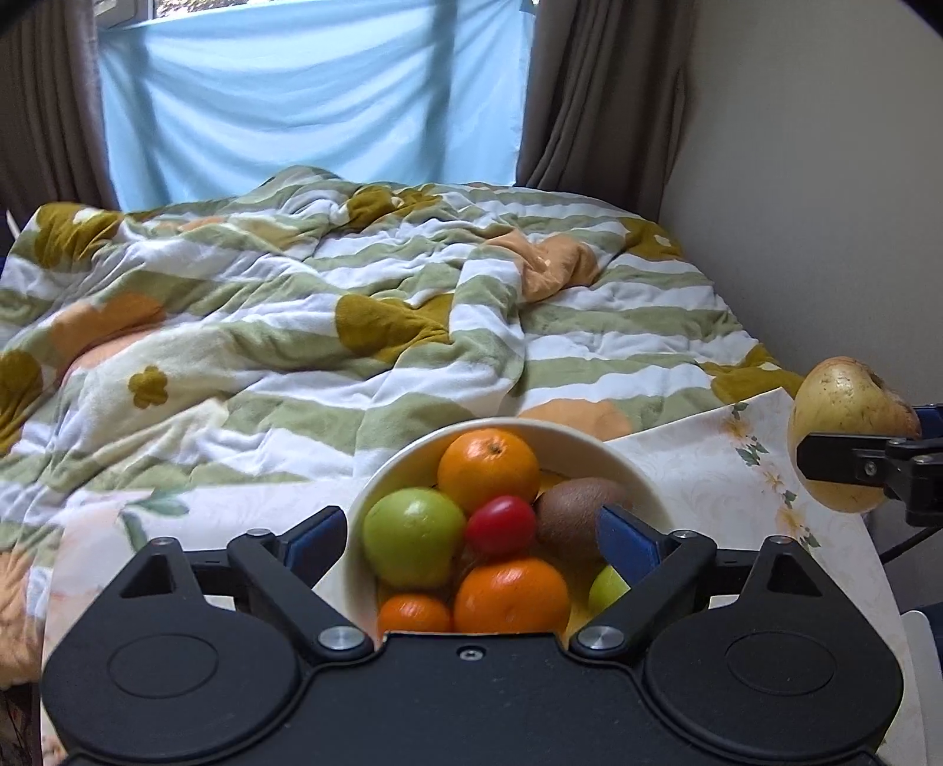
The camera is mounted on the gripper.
> If the arm must grab whichever item is horizontally nearer the left edge of the image, which does it take, the kiwi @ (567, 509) or the green fruit @ (414, 530)?
(A) the kiwi
(B) the green fruit
B
> After mirroring the image left-to-right, would the green fruit @ (414, 530) sit to the right or left of the kiwi?
(A) left
(B) right
B
